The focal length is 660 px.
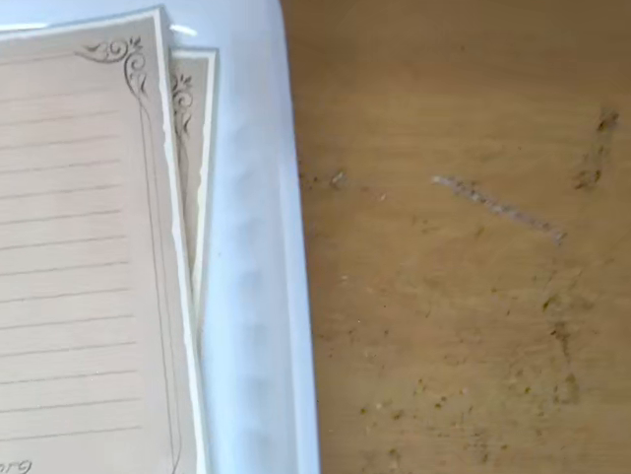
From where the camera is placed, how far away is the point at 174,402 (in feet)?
1.034

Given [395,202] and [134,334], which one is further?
[395,202]

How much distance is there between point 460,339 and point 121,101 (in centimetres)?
19.2

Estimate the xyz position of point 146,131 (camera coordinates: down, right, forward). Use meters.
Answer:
(-0.048, -0.083, 0.318)

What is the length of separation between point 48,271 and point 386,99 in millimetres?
188

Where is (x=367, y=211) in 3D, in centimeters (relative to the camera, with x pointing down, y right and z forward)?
(-1.3, 2.2, 34.7)

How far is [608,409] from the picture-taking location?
0.362 metres

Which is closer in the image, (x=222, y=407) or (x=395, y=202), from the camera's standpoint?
(x=222, y=407)

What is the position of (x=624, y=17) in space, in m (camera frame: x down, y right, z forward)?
(-0.106, 0.148, 0.383)

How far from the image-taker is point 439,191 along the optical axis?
1.166 ft

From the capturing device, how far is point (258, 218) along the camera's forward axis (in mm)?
281

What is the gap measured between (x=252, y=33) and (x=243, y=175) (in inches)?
2.43

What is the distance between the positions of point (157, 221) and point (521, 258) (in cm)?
17.3

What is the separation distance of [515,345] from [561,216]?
62mm

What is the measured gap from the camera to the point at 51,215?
30.9 cm

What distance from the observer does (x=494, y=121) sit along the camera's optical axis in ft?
1.195

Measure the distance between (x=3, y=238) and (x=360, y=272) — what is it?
0.575 ft

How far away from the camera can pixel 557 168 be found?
0.368 metres

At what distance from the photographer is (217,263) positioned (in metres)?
0.321

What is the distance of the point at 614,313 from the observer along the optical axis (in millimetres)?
367
